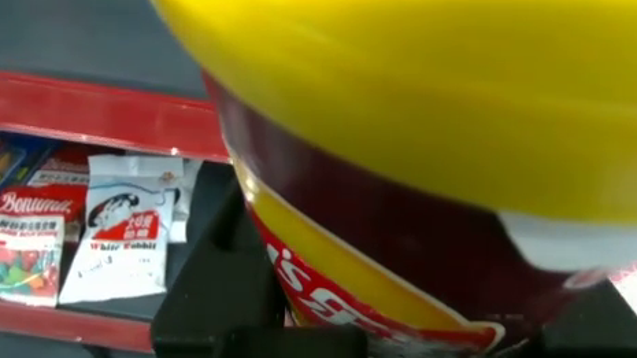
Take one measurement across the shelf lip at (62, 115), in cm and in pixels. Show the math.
Actual size ≈ 3.9 cm
Edge pixels: (59, 137), (67, 81)
Apparent size = √((67 − 59)² + (137 − 81)²) = 57 px
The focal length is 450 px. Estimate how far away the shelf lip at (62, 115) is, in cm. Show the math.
Distance = focal length × actual size / apparent size = 450 × 3.9 / 57 = 30.8 cm
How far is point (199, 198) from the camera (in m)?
0.730
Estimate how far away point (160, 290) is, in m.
0.614
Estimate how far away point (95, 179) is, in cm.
67.7
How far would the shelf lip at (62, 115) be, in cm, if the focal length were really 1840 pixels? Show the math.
Distance = focal length × actual size / apparent size = 1840 × 3.9 / 57 = 125.9 cm
